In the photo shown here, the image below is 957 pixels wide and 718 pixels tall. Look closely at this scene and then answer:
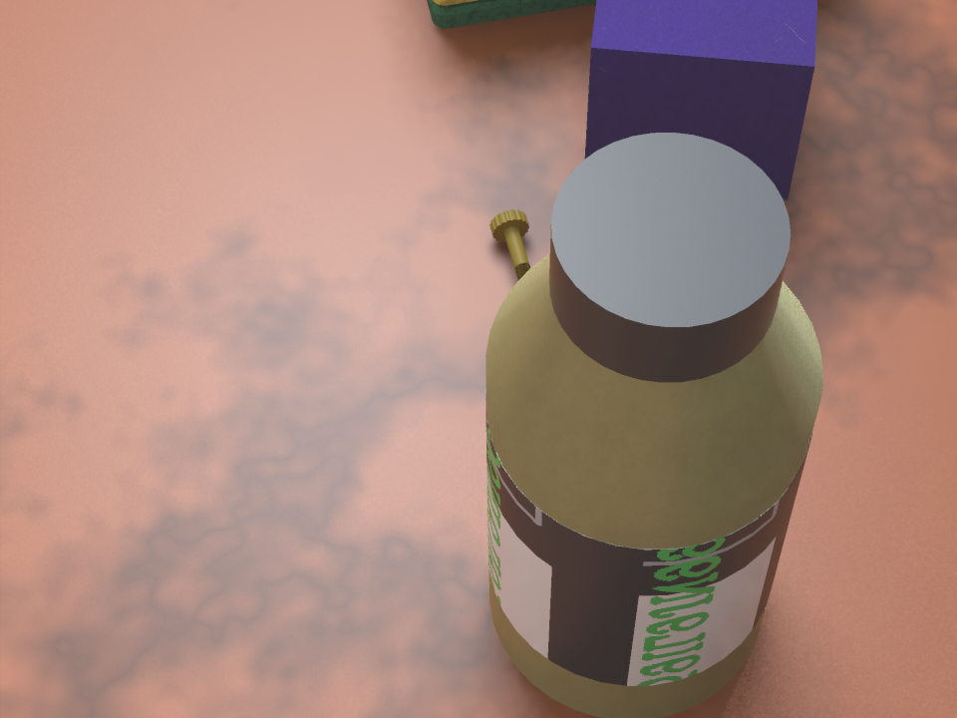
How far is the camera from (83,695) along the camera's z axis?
1.086ft

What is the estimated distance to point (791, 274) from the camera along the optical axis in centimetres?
37.4

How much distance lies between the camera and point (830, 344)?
36.6 centimetres

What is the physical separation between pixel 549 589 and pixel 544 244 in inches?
3.93

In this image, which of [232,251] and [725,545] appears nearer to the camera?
[725,545]

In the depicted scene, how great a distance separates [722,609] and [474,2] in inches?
6.16

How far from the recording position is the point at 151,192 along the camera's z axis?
0.386 m

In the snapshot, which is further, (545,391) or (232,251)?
(232,251)

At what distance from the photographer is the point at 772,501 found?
27.5 cm

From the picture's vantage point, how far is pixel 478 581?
0.341 m

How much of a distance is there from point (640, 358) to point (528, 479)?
0.033 m

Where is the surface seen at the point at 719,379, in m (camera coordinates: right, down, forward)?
(0.031, 0.003, 0.255)

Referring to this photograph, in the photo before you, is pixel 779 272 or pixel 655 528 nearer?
pixel 779 272

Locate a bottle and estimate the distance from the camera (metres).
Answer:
[647, 429], 0.258 metres

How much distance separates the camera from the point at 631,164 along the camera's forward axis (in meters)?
0.254

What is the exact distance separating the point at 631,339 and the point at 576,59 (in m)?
0.167

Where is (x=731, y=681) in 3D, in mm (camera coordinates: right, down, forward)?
(42, 54, 331)

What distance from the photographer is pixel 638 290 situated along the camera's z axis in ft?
0.801
